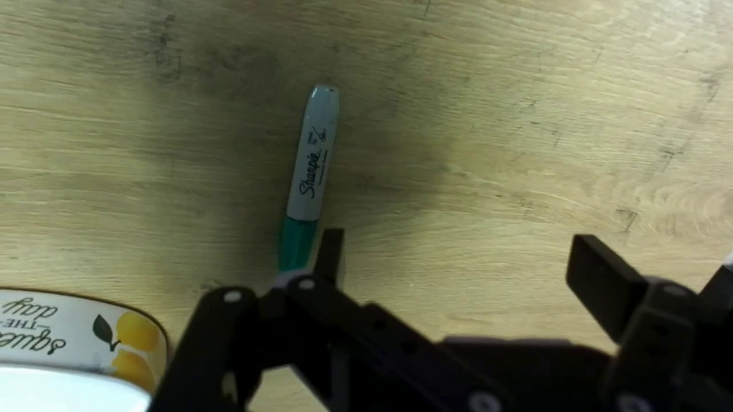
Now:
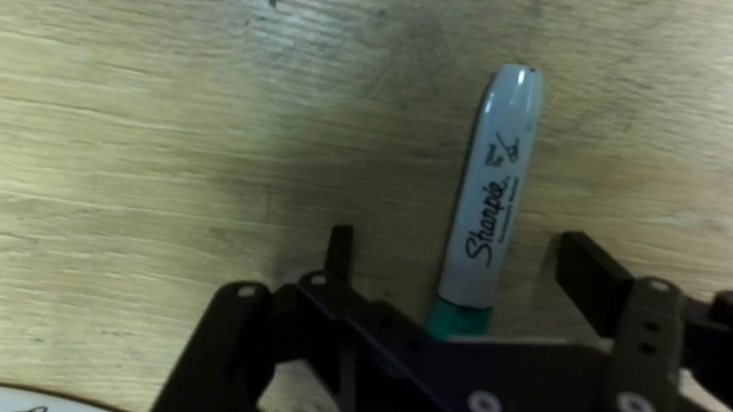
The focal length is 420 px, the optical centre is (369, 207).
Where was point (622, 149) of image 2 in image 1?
[390, 127]
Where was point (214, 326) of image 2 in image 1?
on the gripper
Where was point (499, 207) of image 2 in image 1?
[317, 166]
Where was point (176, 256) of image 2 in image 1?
[110, 199]
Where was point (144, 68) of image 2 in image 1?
[73, 82]
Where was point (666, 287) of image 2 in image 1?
on the gripper
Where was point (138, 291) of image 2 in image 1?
[85, 222]
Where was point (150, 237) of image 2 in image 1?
[90, 189]
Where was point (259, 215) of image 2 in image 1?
[166, 172]
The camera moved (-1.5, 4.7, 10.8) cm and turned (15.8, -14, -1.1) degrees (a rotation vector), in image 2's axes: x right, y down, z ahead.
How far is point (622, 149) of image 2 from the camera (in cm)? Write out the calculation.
Match in image 1: (390, 127)
Lens distortion: small
Corrected for the turn = (390, 127) rotated by (-15.8, 14, 1.1) degrees = (496, 245)
Disparity in x = 496 − 622 = -126 px
Pixels from centre = 496 − 369 = 127 px
Depth = (focal length × move right − pixels from centre × move ahead) ÷ disparity = (420 × (-1.5) − 127 × 10.8) ÷ (-126) = (-630 − 1371.6) ÷ (-126) = -2001.6 ÷ (-126) = 15.9 cm
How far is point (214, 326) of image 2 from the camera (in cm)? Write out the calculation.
Match in image 1: it moves with the camera, so can't triangulate
Depth ≈ 9.7 cm
